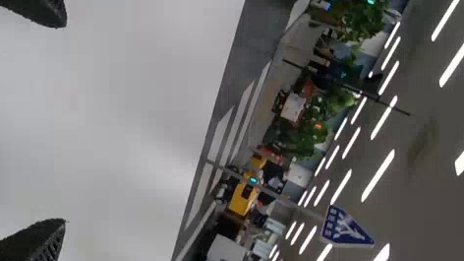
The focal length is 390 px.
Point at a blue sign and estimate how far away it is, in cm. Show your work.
Pixel: (344, 228)
Edge pixels: (324, 221), (372, 237)
Size in the image = √((372 - 324)² + (237 - 221)²) = 51 px
Actual size ≈ 48.0 cm
Depth = focal length · actual size / size in the image = 390 · 48.0 / 51 = 367.1 cm
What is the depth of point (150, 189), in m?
0.58
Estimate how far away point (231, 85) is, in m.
4.81
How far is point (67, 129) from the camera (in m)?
0.30
